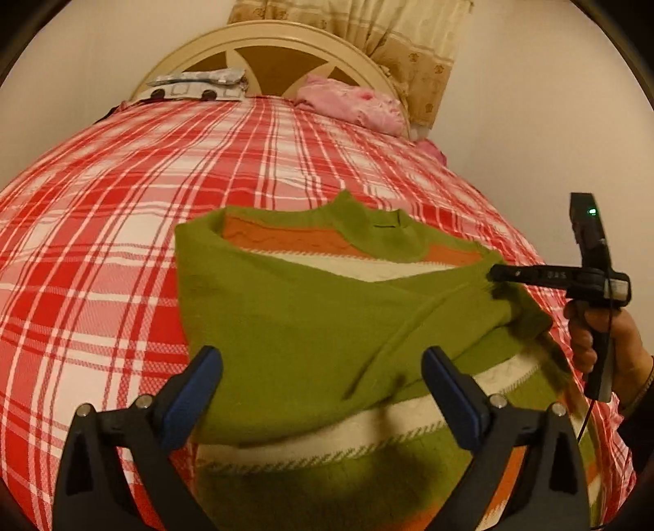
Operator: is the surface at x=406, y=121 more distant from the lens than the surface at x=399, y=449
Answer in JSON.
Robot: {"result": true}
Operator: camera to the striped sweater at x=327, y=322 distance pls
Give it in cm. Answer in JSON.
Robot: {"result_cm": 14.8}
Operator: Please tell me the depth of the surface at x=456, y=128 as seen from the camera. Give it in cm. Answer in JSON.
Robot: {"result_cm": 150.5}
